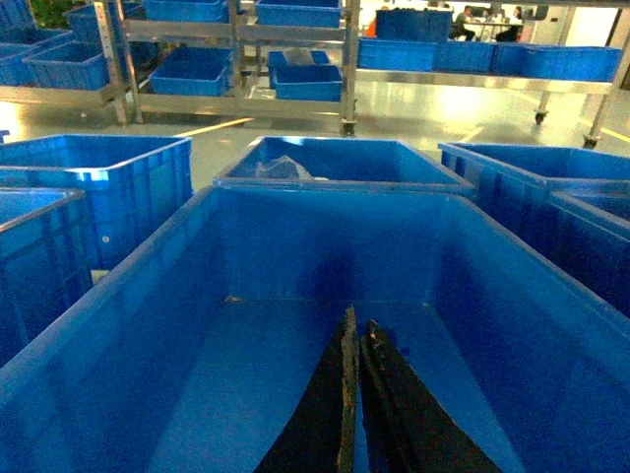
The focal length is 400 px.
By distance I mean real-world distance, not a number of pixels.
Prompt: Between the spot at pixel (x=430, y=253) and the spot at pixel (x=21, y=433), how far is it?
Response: roughly 439 mm

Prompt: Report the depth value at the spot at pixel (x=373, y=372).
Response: roughly 81 mm

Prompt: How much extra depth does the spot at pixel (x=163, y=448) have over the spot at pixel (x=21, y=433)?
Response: roughly 152 mm

